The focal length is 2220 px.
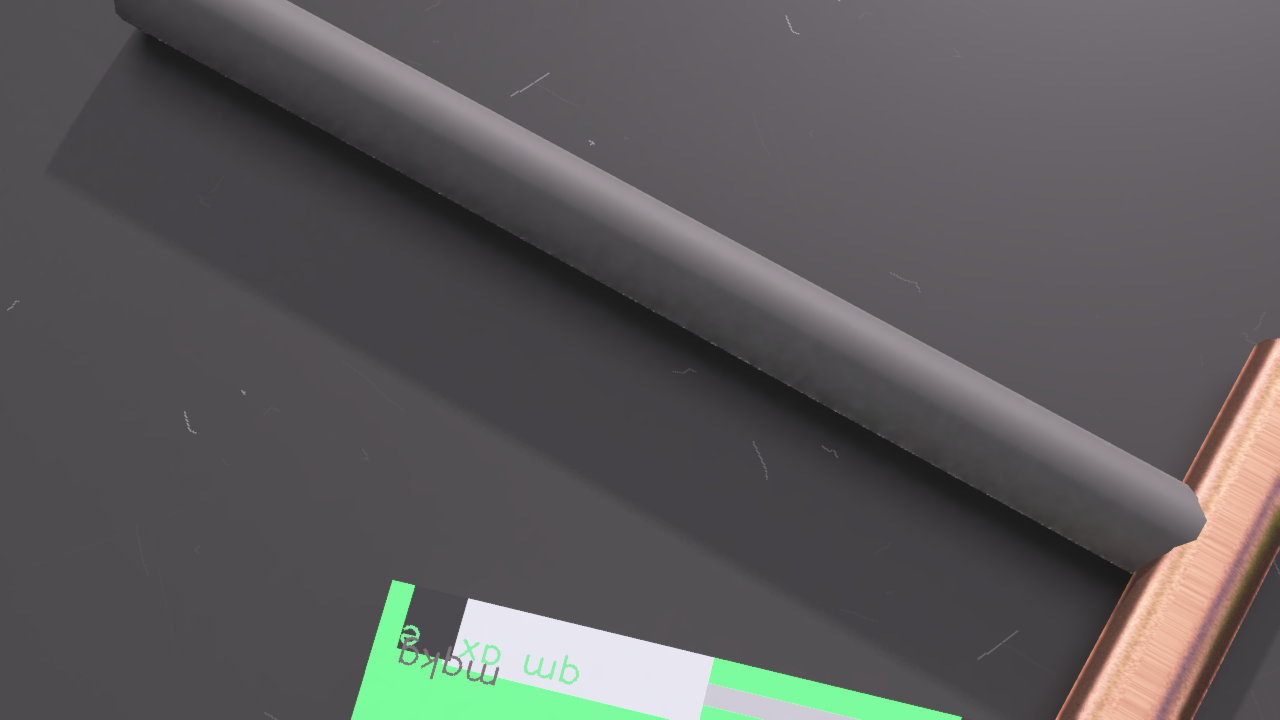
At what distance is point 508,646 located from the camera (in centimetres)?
51.3

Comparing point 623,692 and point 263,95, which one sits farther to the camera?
point 263,95

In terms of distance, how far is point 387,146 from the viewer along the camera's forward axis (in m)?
0.559

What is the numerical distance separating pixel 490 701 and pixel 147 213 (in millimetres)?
162

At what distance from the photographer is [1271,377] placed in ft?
1.742

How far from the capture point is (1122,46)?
1.948ft

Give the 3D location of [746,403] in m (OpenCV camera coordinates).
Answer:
(0.027, 0.011, 0.554)

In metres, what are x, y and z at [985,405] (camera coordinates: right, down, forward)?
(0.082, 0.011, 0.526)

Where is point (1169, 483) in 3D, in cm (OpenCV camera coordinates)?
(12.4, 2.9, 52.2)

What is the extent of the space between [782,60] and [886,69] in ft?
0.091

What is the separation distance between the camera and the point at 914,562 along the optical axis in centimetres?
53.8

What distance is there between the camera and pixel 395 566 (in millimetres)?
537

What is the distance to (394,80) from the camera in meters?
0.559

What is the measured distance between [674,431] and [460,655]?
0.081 metres

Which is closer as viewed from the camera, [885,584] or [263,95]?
[885,584]

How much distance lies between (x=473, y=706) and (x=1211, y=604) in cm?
17.0

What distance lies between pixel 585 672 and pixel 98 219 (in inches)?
6.98

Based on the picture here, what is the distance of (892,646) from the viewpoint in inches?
20.86

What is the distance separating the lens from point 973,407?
52.6 centimetres

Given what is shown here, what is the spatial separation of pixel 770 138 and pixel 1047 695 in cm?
16.1
